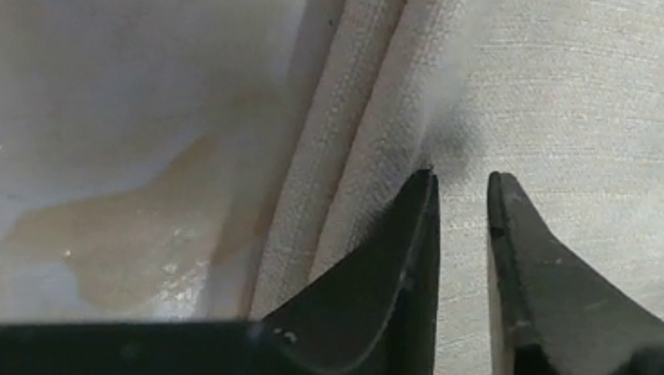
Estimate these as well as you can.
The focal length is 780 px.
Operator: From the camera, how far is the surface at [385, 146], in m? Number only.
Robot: 0.135
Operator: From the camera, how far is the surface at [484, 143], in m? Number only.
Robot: 0.156
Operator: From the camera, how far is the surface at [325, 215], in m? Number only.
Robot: 0.143
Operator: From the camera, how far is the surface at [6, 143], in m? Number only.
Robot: 0.109
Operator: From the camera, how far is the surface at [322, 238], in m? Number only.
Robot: 0.146
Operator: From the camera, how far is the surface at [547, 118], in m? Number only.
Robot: 0.161
